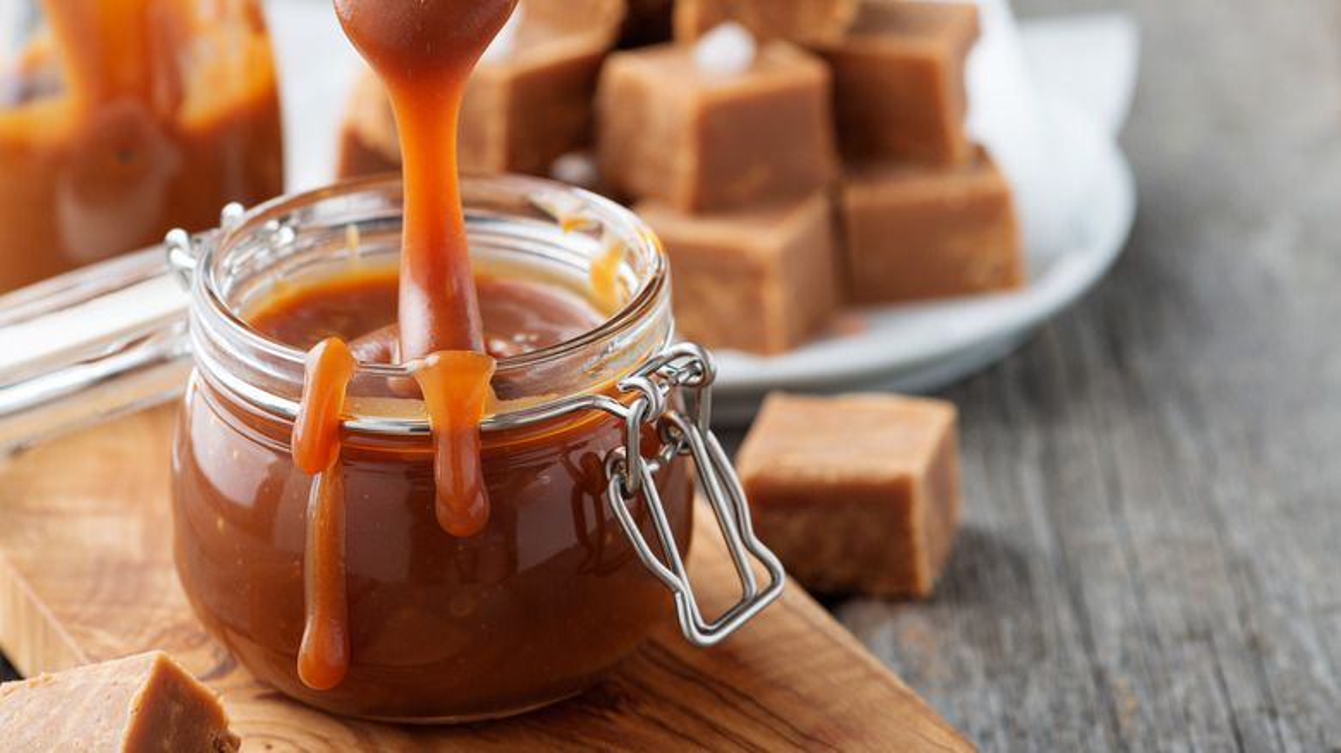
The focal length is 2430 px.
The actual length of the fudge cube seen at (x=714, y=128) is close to 59 mm.
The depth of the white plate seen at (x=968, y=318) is 600 mm.
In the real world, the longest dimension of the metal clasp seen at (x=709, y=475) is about 46 mm.
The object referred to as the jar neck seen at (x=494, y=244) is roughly 81 mm long.
